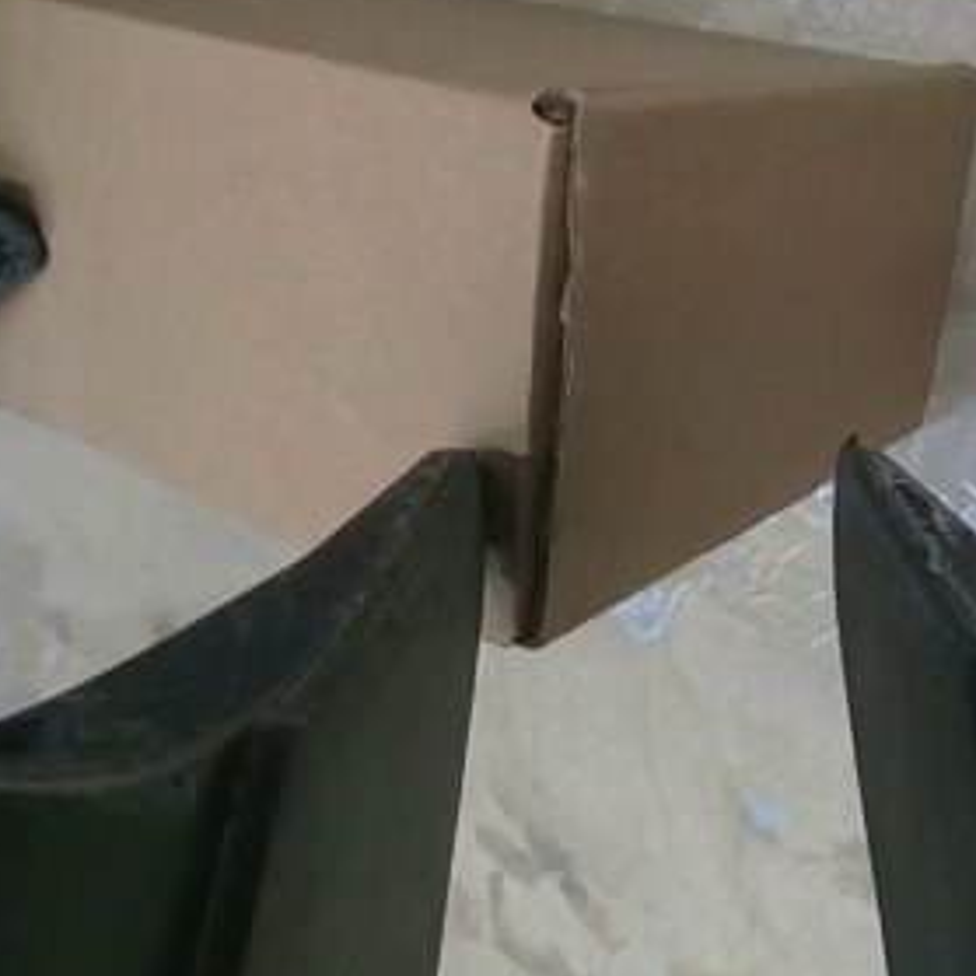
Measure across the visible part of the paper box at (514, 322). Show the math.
Real size ≈ 13.1 cm
Edge pixels: (50, 253), (929, 384)
Size in pixels = √((929 - 50)² + (384 - 253)²) = 889 px
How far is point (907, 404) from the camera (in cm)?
22.0
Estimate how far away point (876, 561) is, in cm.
10.9
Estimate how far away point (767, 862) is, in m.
0.266
